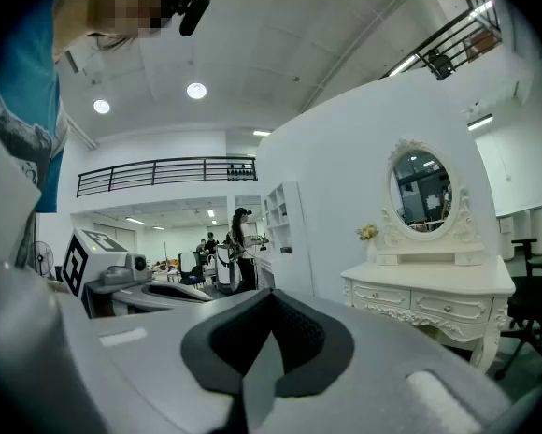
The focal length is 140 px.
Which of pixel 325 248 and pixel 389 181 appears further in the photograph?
pixel 325 248

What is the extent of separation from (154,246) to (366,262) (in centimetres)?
622.6

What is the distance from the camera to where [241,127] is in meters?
3.831

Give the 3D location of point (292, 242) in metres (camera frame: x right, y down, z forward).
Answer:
(0.302, 0.353, 1.917)

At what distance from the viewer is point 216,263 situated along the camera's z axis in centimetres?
274.8

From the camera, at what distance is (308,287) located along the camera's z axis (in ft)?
6.142

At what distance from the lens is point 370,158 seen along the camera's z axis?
0.980 metres

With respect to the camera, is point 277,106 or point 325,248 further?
point 277,106

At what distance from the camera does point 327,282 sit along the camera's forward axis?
158.9cm

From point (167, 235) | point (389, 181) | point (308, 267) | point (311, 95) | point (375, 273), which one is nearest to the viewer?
point (375, 273)

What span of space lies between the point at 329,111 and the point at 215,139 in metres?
3.473

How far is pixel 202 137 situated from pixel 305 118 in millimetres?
3243

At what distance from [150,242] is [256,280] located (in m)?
4.745

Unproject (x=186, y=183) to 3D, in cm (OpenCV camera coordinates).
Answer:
(-204.6, -81.2, 312.1)

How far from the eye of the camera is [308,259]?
6.334ft

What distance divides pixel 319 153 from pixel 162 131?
4.364 m

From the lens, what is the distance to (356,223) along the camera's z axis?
1.183 meters

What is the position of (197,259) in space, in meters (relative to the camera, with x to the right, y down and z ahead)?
(-1.501, 0.861, 2.650)

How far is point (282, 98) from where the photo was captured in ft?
12.238

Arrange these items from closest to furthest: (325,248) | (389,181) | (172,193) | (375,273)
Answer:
(375,273) < (389,181) < (325,248) < (172,193)

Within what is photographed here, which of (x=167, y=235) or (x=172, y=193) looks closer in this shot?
(x=172, y=193)

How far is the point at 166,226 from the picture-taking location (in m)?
4.915

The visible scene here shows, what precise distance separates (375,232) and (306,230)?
1.020 m
